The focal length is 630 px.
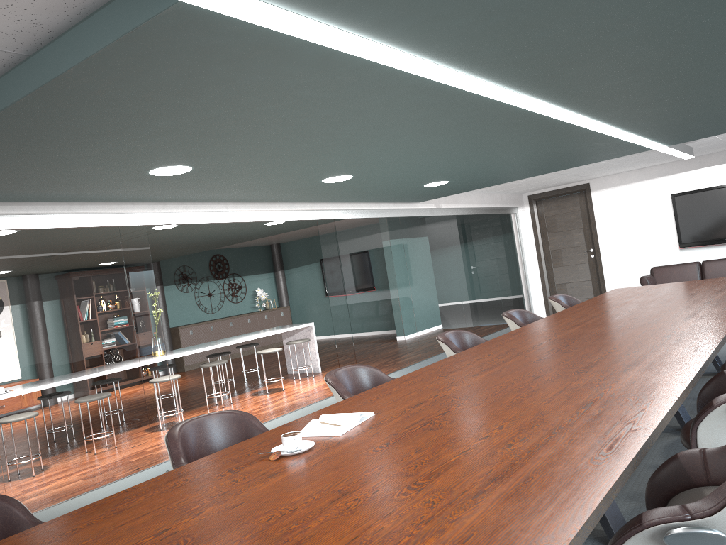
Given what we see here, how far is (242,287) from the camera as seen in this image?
43.6 ft

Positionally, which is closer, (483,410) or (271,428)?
(483,410)

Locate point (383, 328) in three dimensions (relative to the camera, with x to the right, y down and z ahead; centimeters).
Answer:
(23, 63, 714)

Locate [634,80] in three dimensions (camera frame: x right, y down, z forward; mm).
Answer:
(1420, -1002, 3284)

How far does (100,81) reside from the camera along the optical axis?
7.01 ft

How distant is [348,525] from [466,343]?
10.3 feet

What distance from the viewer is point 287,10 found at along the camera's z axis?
5.93ft

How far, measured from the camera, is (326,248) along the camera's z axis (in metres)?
6.53

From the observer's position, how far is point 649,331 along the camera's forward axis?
3.40 metres

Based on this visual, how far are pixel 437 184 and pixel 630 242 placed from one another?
194 inches

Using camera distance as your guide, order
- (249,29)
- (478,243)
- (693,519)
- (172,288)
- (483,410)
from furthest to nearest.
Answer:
(172,288), (478,243), (483,410), (249,29), (693,519)

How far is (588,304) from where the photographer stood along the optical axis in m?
5.36

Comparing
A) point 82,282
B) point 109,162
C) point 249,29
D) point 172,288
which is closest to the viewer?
point 249,29

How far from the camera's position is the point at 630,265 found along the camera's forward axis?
9.78 metres

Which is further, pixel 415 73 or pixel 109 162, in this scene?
pixel 109 162

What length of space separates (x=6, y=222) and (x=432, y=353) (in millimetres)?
5213

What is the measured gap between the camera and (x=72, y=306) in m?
4.29

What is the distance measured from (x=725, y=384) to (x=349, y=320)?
4.45 m

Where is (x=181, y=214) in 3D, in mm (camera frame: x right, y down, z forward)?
(-1469, -467, 5080)

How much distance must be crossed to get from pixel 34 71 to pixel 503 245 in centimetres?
860

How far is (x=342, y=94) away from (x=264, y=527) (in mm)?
1868

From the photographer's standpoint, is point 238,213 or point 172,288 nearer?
point 238,213

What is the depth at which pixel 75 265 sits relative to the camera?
4.34 meters
